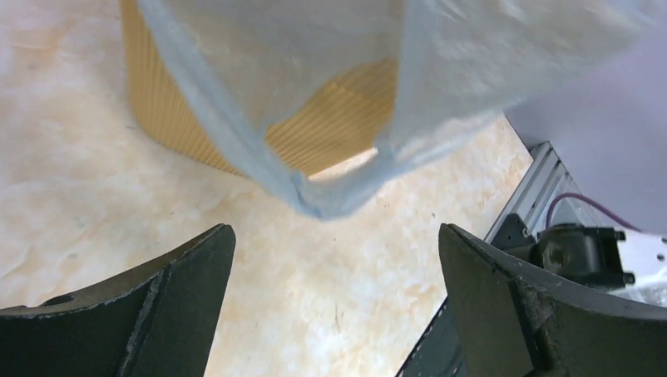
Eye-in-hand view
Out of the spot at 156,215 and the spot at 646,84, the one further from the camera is the spot at 646,84.
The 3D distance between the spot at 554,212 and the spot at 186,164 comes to 0.61 m.
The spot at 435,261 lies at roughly 0.46 m from the camera.
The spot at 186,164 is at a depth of 0.33 m.
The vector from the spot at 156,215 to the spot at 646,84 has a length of 0.69 m.
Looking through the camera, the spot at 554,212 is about 0.63 m away.
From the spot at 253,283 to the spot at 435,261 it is 0.24 m.
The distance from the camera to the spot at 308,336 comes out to 0.35 m.
